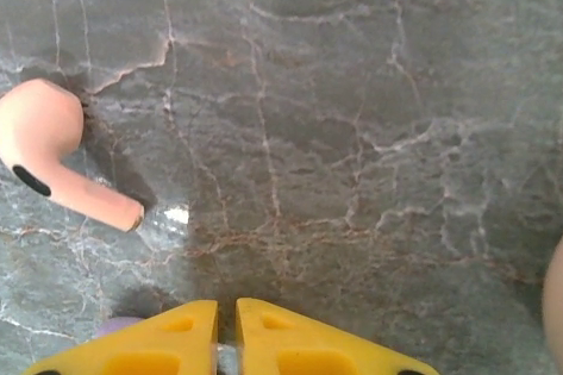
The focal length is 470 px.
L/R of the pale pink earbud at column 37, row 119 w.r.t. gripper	left
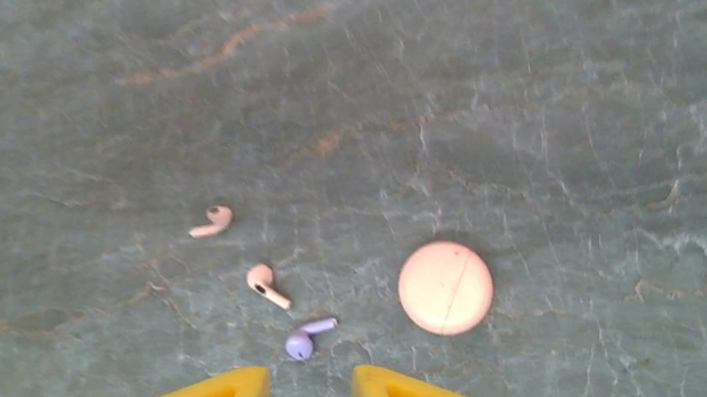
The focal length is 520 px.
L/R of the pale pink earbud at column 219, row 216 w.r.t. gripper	left
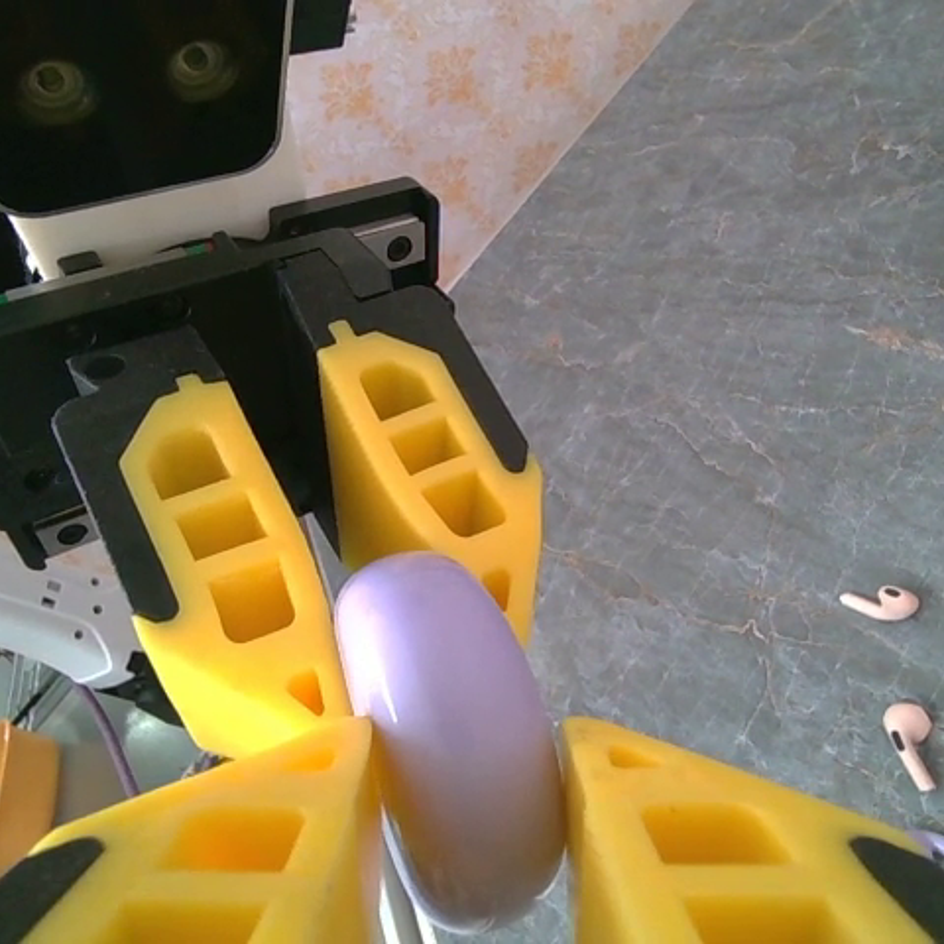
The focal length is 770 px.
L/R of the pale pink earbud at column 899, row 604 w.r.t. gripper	right
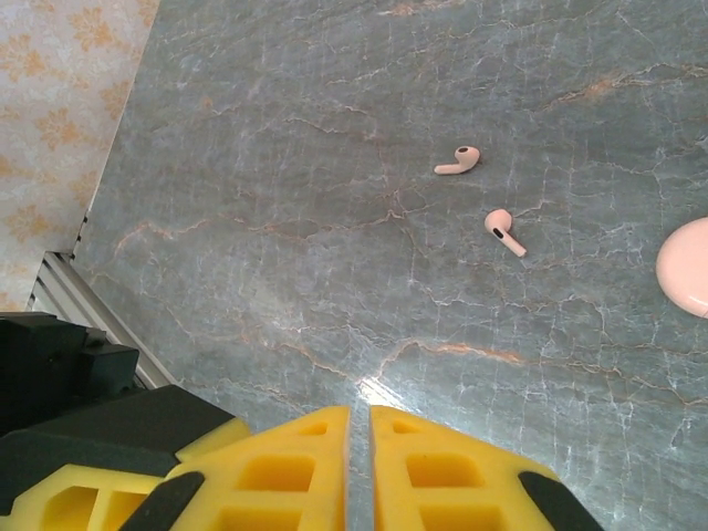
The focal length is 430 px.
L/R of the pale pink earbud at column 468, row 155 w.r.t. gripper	right
